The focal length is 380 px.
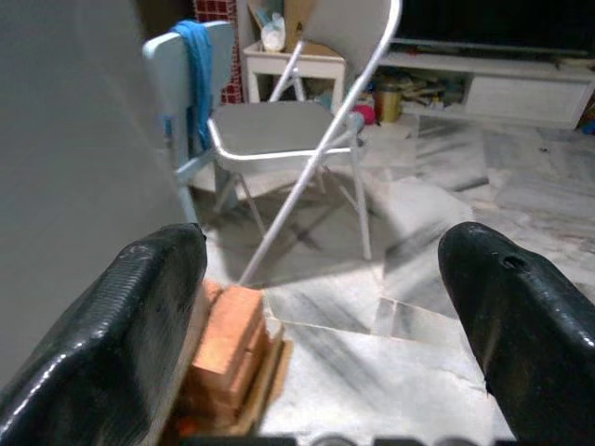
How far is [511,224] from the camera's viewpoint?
1.376 metres

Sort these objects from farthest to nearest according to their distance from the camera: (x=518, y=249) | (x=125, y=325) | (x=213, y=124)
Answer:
(x=213, y=124), (x=518, y=249), (x=125, y=325)

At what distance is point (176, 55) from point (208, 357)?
707 millimetres

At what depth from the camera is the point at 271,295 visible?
1090 millimetres

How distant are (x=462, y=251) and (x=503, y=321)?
22 mm

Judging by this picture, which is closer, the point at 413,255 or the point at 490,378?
the point at 490,378

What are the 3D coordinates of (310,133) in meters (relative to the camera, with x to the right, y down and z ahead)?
(0.031, -0.239, 1.008)

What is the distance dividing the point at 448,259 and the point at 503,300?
27 mm

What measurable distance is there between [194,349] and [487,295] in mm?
750

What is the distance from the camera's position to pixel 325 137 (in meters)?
0.901

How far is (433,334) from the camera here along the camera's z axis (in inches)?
39.16

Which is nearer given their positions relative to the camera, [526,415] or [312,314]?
[526,415]

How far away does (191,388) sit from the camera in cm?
77.5

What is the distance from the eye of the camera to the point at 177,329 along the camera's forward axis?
0.273 feet

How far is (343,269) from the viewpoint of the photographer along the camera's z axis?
3.880 feet

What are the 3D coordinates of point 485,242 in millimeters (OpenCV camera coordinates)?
(42, 4, 85)

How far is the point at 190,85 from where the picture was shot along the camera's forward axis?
1006mm

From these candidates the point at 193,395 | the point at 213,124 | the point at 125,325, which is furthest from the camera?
the point at 213,124

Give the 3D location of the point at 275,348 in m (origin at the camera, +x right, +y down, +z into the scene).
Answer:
(-0.056, 0.302, 0.902)

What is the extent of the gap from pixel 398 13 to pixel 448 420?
35.08 inches

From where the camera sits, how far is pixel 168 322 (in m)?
0.077

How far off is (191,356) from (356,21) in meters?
0.851

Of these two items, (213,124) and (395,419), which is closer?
(395,419)
